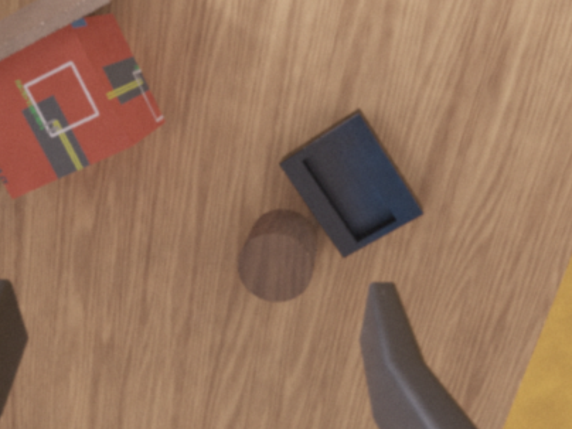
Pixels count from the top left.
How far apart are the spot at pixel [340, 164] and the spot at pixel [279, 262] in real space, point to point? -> ~8.1 cm
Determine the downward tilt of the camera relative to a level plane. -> ~69°
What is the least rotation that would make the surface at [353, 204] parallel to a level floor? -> ~0°
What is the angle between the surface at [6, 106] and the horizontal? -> ~0°
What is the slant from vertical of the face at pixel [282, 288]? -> ~90°
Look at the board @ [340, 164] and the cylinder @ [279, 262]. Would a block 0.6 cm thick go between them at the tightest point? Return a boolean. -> true
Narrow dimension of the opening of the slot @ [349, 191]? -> ~3.2 cm
